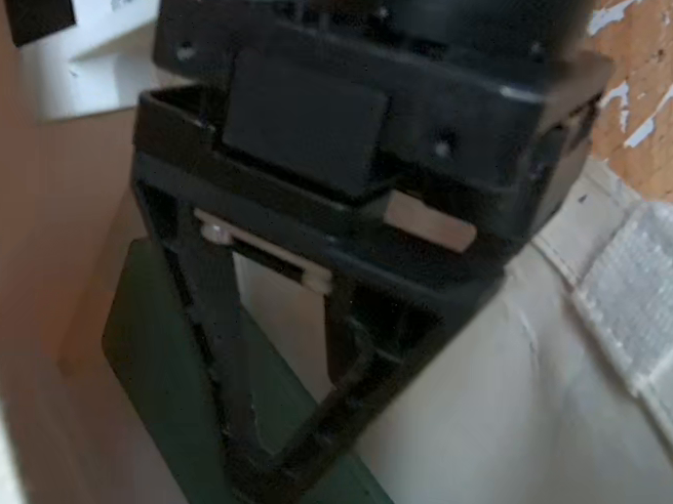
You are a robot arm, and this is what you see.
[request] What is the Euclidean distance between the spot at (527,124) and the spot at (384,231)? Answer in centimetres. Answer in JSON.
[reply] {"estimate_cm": 3.2}
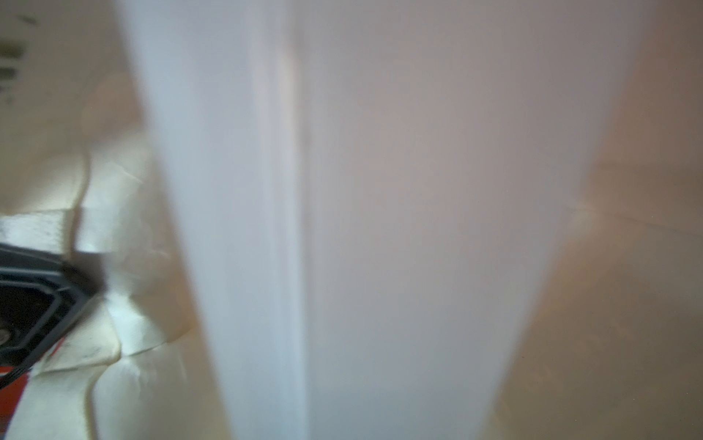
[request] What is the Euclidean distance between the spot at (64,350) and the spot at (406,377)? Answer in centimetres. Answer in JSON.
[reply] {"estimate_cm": 15.9}
